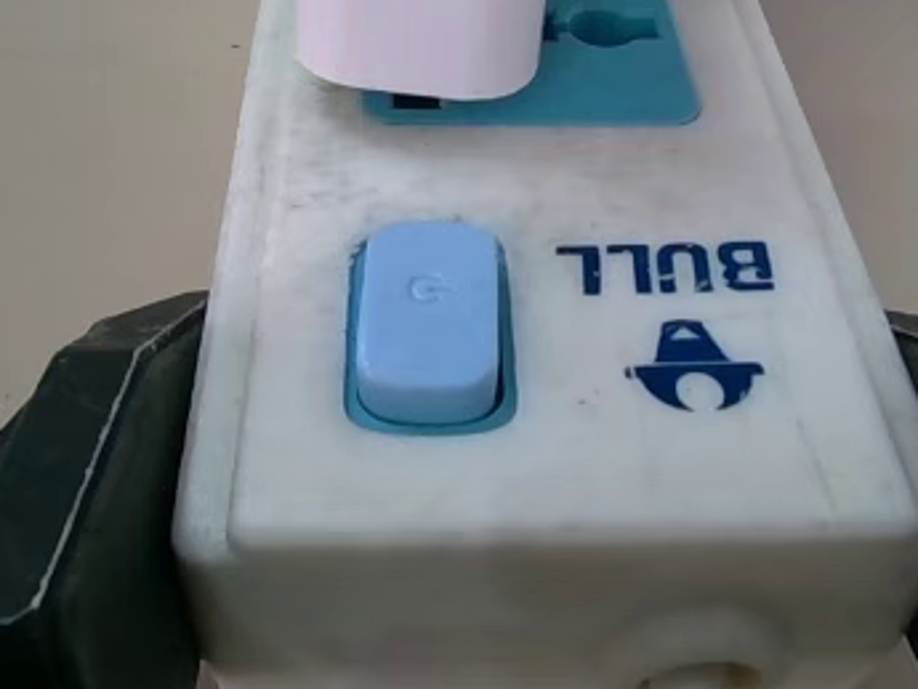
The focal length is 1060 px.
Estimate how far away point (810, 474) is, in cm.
7.5
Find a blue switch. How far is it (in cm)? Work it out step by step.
Pixel: (424, 341)
Edges: (355, 323), (498, 323)
Apparent span = 498 - 355 = 143 px
Actual span ≈ 1.1 cm
Distance = focal length * actual span / apparent span = 1060 * 1.1 / 143 = 8.2 cm
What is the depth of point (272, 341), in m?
0.083
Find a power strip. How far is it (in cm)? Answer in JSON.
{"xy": [709, 485], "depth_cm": 7.5}
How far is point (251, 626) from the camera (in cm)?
7.5
